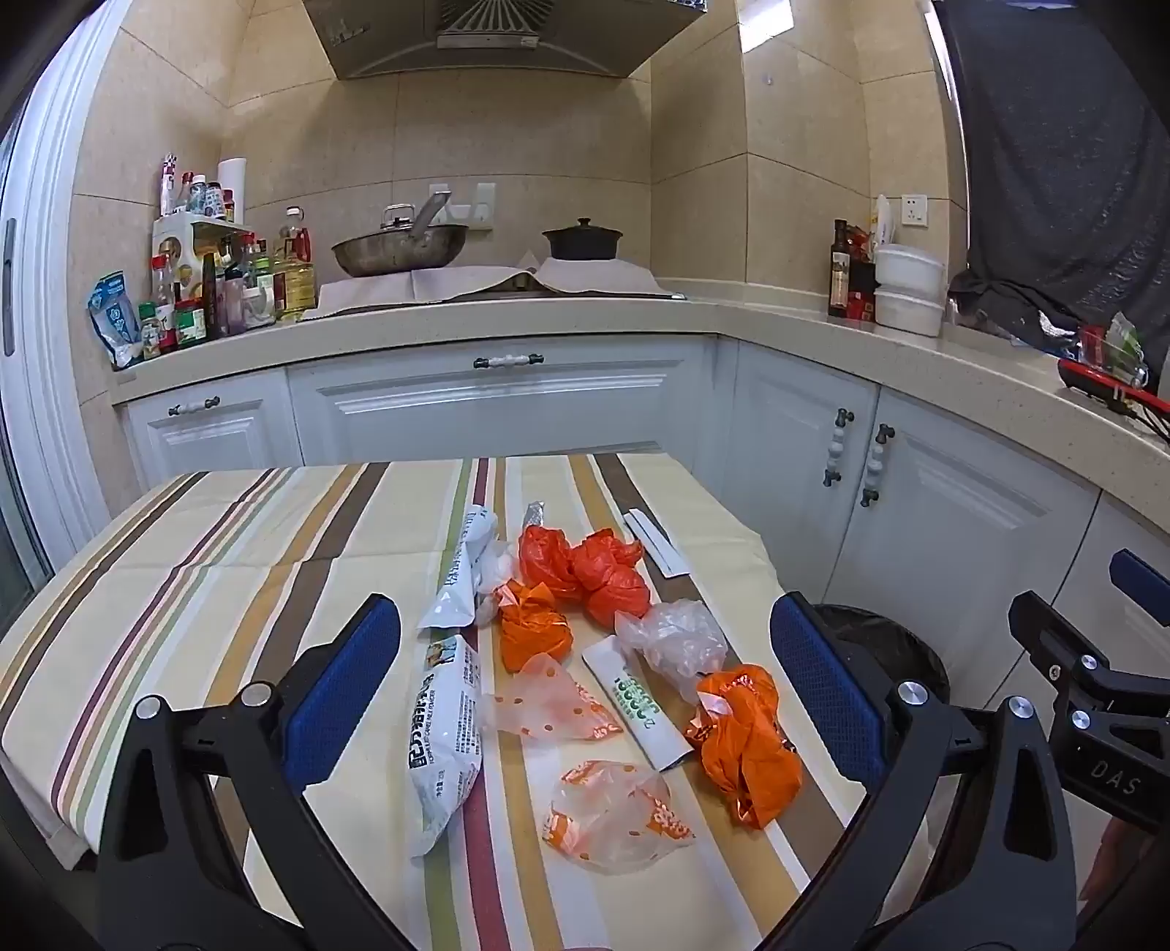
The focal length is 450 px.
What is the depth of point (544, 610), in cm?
26.0
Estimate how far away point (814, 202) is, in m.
0.853
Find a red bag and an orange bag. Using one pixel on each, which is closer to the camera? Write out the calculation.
Red bag: at (546, 556), depth ≈ 28.8 cm
Orange bag: at (737, 737), depth ≈ 16.1 cm
Compare the depths: 16.1 < 28.8
Closer to the camera: orange bag
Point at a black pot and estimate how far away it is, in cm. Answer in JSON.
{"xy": [583, 242], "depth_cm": 93.6}
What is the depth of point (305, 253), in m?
0.800
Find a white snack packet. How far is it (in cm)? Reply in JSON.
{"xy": [444, 754], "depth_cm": 16.8}
